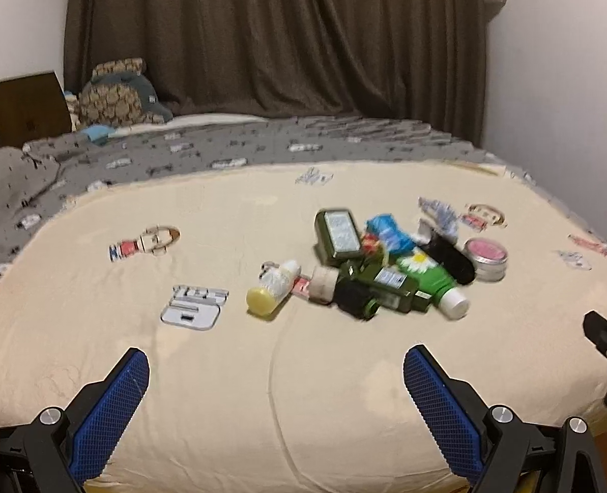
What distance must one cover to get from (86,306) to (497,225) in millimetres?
655

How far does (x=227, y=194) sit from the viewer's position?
1.940 ft

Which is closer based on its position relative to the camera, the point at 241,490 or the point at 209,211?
the point at 241,490

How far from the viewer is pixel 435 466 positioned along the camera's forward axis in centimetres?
20.4

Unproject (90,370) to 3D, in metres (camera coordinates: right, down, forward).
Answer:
(-0.208, 0.121, 0.239)

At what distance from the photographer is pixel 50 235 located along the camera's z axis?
473mm

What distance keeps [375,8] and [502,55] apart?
84.9 cm

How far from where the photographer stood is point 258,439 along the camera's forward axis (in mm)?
207

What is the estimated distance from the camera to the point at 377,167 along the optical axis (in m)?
0.712

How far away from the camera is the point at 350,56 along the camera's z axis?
141.5cm

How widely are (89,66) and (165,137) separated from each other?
0.980 m

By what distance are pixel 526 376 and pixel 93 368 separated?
0.433 metres

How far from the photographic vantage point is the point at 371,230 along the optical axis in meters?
0.441

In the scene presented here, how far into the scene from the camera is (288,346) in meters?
0.278

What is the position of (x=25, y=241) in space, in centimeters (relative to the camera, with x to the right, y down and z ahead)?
(-56.7, -2.0, 45.5)

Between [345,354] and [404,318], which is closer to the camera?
[345,354]

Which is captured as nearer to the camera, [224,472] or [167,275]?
[224,472]
